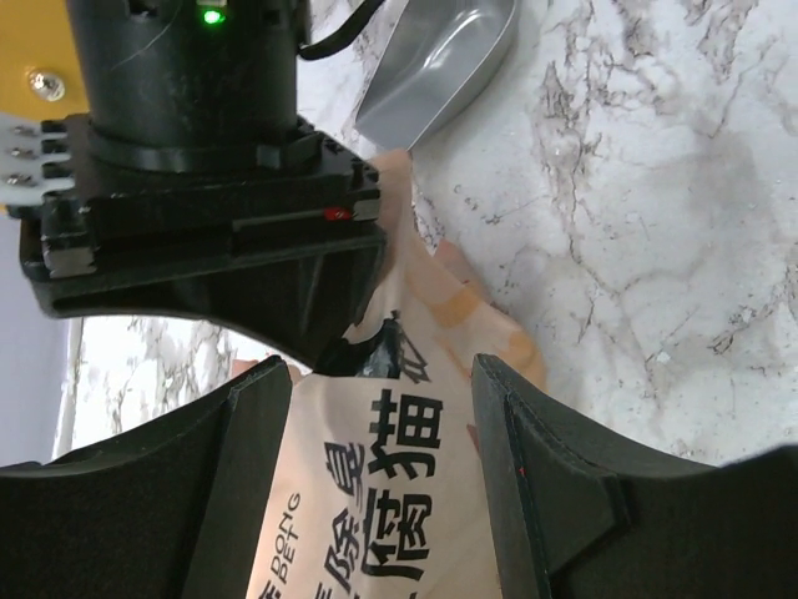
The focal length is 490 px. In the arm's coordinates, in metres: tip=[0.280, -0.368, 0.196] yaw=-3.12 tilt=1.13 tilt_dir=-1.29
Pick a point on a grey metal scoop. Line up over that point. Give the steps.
Grey metal scoop: pixel (447, 49)
Spot straight below the gripper: (410, 370)
Offset right in the picture ≈ -0.043 m (measured in the arm's xy plane; from this camera angle, the point appears right of the landing spot)
Offset up in the picture ≈ 0.242 m
Picture right, in the arm's axes = (cos(yaw), sin(yaw)) = (cos(-3.12), sin(-3.12)) = (-1.000, -0.022)
Picture up, in the arm's axes = (-sin(yaw), cos(yaw)) = (0.022, -1.000)
Move = offset right · picture right + offset up · picture up = -0.043 · (-1.000, -0.022) + 0.242 · (0.022, -1.000) = (0.048, -0.241) m
Goal = tip + move = (0.280, -0.368) + (0.048, -0.241) = (0.328, -0.609) m
Distance to move = √(0.048² + (-0.241)²) = 0.246 m
Lined up before moving (within 0.02 m)? 0.246 ≥ 0.02, so no
